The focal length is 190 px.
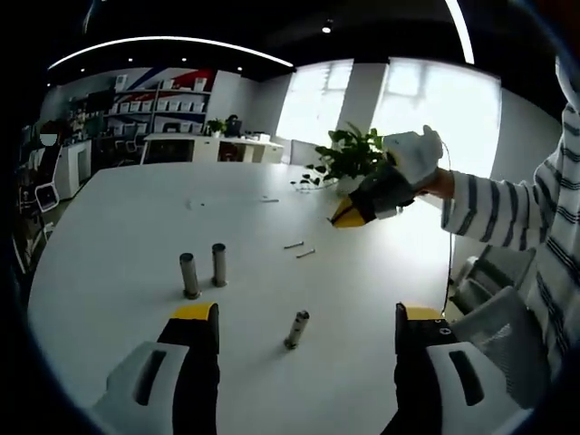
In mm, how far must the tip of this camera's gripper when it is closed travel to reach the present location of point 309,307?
166

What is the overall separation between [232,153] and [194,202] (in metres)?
3.473

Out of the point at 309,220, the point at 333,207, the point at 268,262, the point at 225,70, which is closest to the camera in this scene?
the point at 268,262

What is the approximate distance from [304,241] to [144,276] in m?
0.336

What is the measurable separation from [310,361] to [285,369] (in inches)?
1.26

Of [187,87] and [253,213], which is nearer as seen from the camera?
[253,213]

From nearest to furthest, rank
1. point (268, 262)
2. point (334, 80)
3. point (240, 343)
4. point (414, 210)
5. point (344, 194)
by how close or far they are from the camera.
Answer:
point (240, 343)
point (268, 262)
point (344, 194)
point (414, 210)
point (334, 80)

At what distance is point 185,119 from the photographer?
3.657 meters

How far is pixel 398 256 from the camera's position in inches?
18.76

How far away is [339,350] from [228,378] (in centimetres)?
14.1

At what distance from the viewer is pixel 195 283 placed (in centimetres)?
21.5

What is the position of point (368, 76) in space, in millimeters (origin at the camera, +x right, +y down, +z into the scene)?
(1002, -2256, 2233)

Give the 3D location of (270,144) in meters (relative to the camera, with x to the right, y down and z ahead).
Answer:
(-0.584, -1.358, 3.155)

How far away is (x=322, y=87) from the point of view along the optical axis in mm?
3064

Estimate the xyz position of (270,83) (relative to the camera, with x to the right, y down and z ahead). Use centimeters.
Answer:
(-89.6, -371.3, 414.9)

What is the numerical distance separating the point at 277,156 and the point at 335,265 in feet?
10.597

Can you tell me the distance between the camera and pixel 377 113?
91.72 inches

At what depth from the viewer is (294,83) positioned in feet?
11.744

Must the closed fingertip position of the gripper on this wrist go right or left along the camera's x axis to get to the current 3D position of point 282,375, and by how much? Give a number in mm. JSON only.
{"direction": "left", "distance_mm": 27}

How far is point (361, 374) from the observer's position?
0.566ft

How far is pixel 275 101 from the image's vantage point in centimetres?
409.0

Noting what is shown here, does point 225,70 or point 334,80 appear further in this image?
point 225,70

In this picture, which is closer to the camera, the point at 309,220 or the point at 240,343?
the point at 240,343

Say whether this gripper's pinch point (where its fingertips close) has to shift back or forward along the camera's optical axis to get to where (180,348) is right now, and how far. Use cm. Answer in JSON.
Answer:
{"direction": "back", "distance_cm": 6.2}

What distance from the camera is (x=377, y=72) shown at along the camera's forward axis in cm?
211.3

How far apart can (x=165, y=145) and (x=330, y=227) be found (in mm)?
4840

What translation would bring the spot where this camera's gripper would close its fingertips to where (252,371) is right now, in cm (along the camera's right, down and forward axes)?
(-5.9, 10.3, 4.1)
